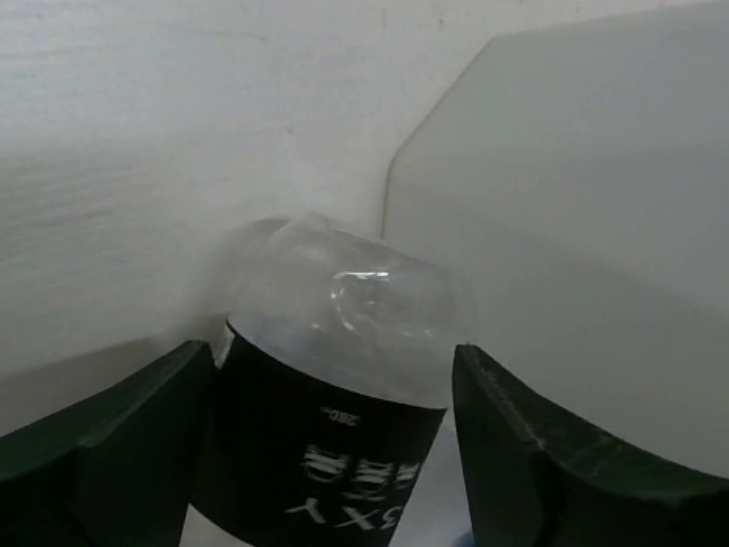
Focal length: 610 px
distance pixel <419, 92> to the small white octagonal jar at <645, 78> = Not found
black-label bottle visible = Yep
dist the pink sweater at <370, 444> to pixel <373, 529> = Not visible
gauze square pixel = Not in the image
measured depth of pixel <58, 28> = 12 centimetres
